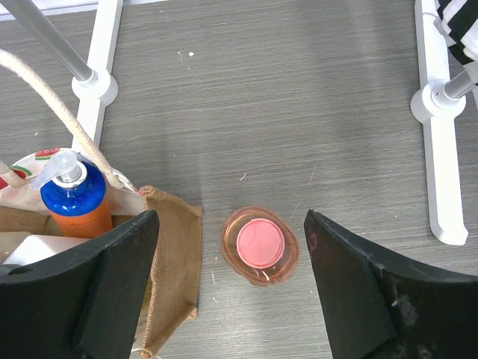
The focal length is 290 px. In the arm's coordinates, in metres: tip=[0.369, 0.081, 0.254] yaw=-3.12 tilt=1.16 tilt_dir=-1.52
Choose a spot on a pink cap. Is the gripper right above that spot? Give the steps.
Pink cap: at (261, 242)
Going straight down, the gripper lands at: (238, 232)
Error right in the image ≈ 0.016 m
Error up in the image ≈ -0.007 m
Image right, in the arm's axes = (cos(yaw), sin(yaw)) = (cos(-3.12), sin(-3.12)) = (-1.000, -0.022)
Image up, in the arm's axes = (-sin(yaw), cos(yaw)) = (0.022, -1.000)
Move = error right × image right + error up × image up = 0.016 × (-1.000, -0.022) + (-0.007) × (0.022, -1.000) = (-0.016, 0.007) m
Goal = tip + move = (0.369, 0.081) + (-0.016, 0.007) = (0.353, 0.088) m
Length of the move = √((-0.016)² + 0.007²) = 0.017 m
Lined up (within 0.02 m)? 0.017 < 0.02, so yes
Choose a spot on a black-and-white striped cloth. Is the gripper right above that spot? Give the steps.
Black-and-white striped cloth: at (458, 14)
Going straight down, the gripper lands at: (238, 232)
Error right in the image ≈ 0.169 m
Error up in the image ≈ 0.157 m
Image right, in the arm's axes = (cos(yaw), sin(yaw)) = (cos(-3.12), sin(-3.12)) = (-1.000, -0.022)
Image up, in the arm's axes = (-sin(yaw), cos(yaw)) = (0.022, -1.000)
Move = error right × image right + error up × image up = 0.169 × (-1.000, -0.022) + 0.157 × (0.022, -1.000) = (-0.166, -0.161) m
Goal = tip + move = (0.369, 0.081) + (-0.166, -0.161) = (0.203, -0.080) m
Length of the move = √((-0.166)² + (-0.161)²) = 0.231 m
Lined up (within 0.02 m)? 0.231 ≥ 0.02, so no
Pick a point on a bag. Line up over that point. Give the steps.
Bag: at (169, 302)
Going straight down, the gripper lands at: (238, 232)
Error right in the image ≈ -0.068 m
Error up in the image ≈ -0.056 m
Image right, in the arm's axes = (cos(yaw), sin(yaw)) = (cos(-3.12), sin(-3.12)) = (-1.000, -0.022)
Image up, in the arm's axes = (-sin(yaw), cos(yaw)) = (0.022, -1.000)
Move = error right × image right + error up × image up = -0.068 × (-1.000, -0.022) + (-0.056) × (0.022, -1.000) = (0.067, 0.057) m
Goal = tip + move = (0.369, 0.081) + (0.067, 0.057) = (0.436, 0.138) m
Length of the move = √(0.067² + 0.057²) = 0.088 m
Lined up before the move (within 0.02 m)? 0.088 ≥ 0.02, so no
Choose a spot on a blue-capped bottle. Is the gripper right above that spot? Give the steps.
Blue-capped bottle: at (72, 185)
Going straight down, the gripper lands at: (238, 232)
Error right in the image ≈ -0.147 m
Error up in the image ≈ 0.045 m
Image right, in the arm's axes = (cos(yaw), sin(yaw)) = (cos(-3.12), sin(-3.12)) = (-1.000, -0.022)
Image up, in the arm's axes = (-sin(yaw), cos(yaw)) = (0.022, -1.000)
Move = error right × image right + error up × image up = -0.147 × (-1.000, -0.022) + 0.045 × (0.022, -1.000) = (0.148, -0.042) m
Goal = tip + move = (0.369, 0.081) + (0.148, -0.042) = (0.517, 0.039) m
Length of the move = √(0.148² + (-0.042)²) = 0.154 m
Lined up (within 0.02 m)? 0.154 ≥ 0.02, so no
